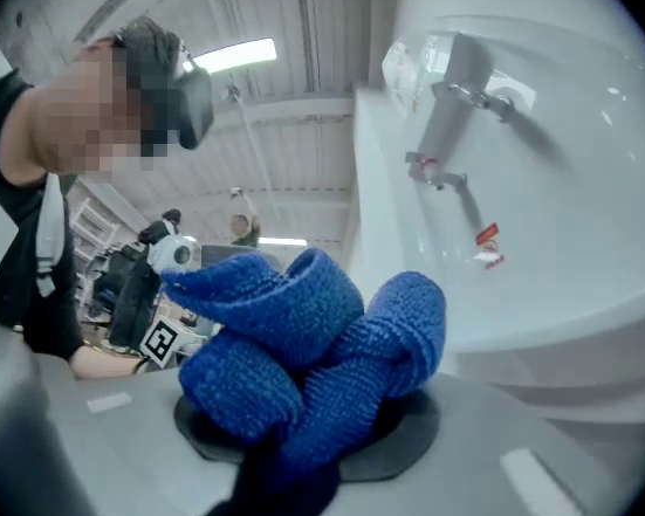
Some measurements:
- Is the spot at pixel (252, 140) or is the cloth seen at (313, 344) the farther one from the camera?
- the spot at pixel (252, 140)
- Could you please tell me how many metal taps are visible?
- There are two metal taps visible.
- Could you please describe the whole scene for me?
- Blue knitted fabric fills the lower middle of the view, with a glossy white basin and metal taps to the right. On the left, a person in dark clothing wears a headset, and their face is pixelated. Behind them is a busy indoor space with a pale ceiling, bright lights and other people.
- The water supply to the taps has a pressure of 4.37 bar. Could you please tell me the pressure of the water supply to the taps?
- The water supply pressure is 4.37 bar.
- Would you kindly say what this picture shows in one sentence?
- It shows a close view of bunched blue knitted material beside a white basin, with a person wearing a headset on the left.
